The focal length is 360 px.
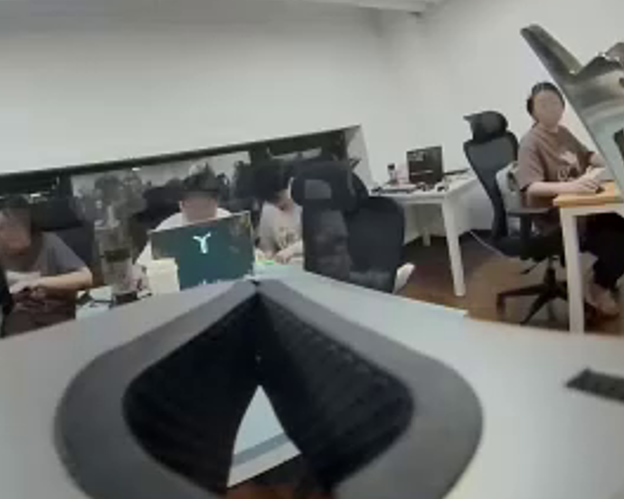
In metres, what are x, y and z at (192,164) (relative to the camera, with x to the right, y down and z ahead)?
(-0.823, -0.564, 2.352)

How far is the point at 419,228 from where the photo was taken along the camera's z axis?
322.9 centimetres

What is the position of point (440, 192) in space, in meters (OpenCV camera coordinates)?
(0.766, -0.302, 2.140)

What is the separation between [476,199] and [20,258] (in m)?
3.227

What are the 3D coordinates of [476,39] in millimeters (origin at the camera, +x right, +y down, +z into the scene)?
(1410, -1551, 2496)

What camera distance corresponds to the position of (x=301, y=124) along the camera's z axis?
8.713 ft

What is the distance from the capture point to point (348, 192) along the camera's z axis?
3.132ft

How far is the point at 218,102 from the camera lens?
226.9 cm

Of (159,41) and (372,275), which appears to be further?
(159,41)

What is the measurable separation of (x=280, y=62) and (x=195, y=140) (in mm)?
937

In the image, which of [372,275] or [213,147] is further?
[213,147]

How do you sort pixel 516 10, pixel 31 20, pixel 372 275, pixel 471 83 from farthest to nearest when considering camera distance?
1. pixel 471 83
2. pixel 516 10
3. pixel 31 20
4. pixel 372 275

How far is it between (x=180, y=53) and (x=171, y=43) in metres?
0.096

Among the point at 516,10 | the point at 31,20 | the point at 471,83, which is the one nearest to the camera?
the point at 31,20

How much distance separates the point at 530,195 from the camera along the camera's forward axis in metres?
1.637

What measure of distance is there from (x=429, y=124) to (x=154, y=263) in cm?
283.8

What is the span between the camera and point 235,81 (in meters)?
2.303

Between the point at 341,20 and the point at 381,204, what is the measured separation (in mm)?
2593

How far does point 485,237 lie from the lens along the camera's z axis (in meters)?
3.066

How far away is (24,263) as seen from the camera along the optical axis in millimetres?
1357

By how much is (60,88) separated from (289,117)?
166.9cm

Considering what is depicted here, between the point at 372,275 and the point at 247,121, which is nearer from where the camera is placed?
the point at 372,275

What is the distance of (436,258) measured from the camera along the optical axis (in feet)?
9.522
